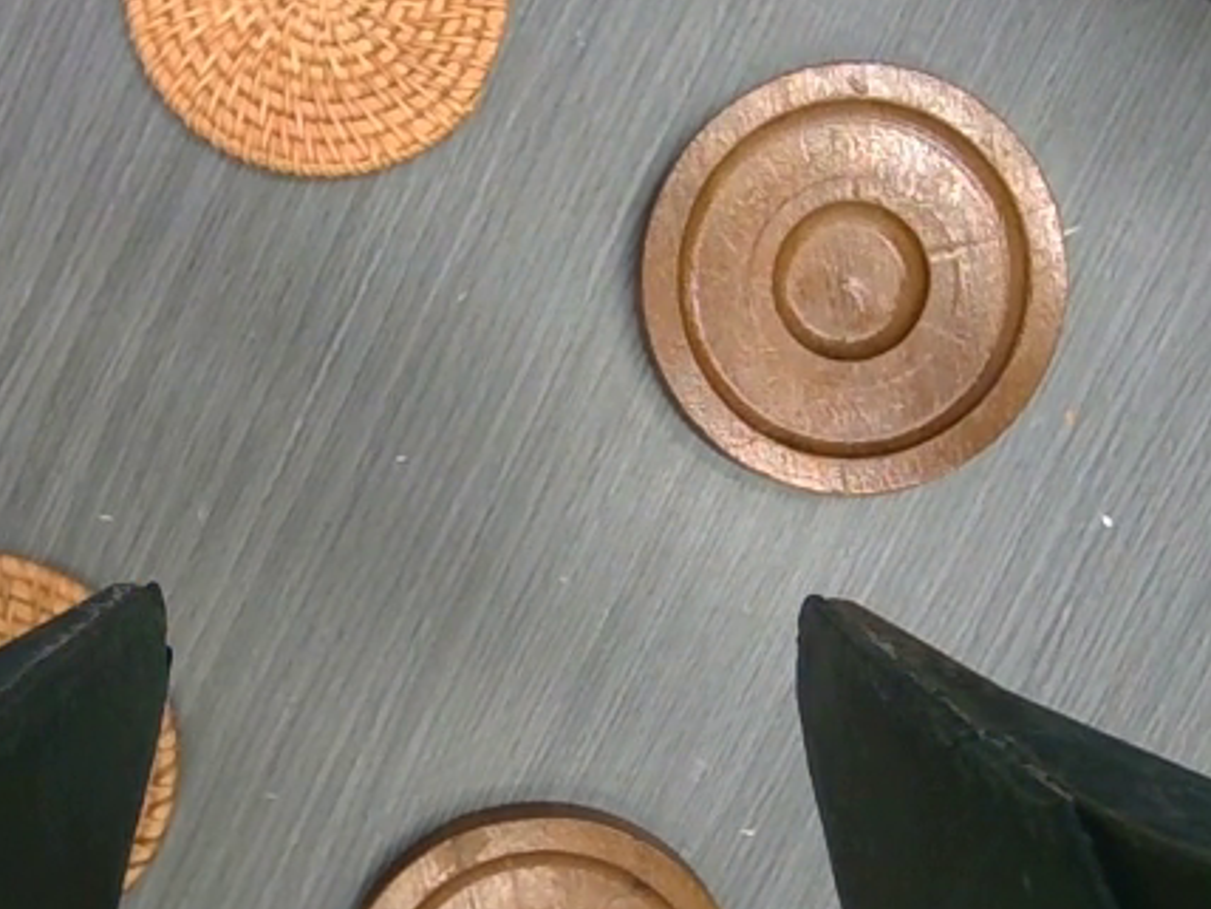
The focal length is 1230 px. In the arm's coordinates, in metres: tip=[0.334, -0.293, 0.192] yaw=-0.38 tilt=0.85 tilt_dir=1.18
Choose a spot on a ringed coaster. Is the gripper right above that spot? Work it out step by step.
Ringed coaster: at (853, 261)
Spot straight below the gripper: (475, 518)
Offset right in the picture ≈ 0.097 m
Offset up in the picture ≈ 0.067 m
Picture right, in the arm's axes = (cos(yaw), sin(yaw)) = (cos(-0.38), sin(-0.38)) = (0.929, -0.371)
Picture up, in the arm's axes = (-sin(yaw), cos(yaw)) = (0.371, 0.929)
Move = offset right × picture right + offset up × picture up = 0.097 × (0.929, -0.371) + 0.067 × (0.371, 0.929) = (0.115, 0.026) m
Goal = tip + move = (0.334, -0.293) + (0.115, 0.026) = (0.449, -0.267) m
Distance to move = √(0.115² + 0.026²) = 0.118 m
Lined up (within 0.02 m)? 0.118 ≥ 0.02, so no
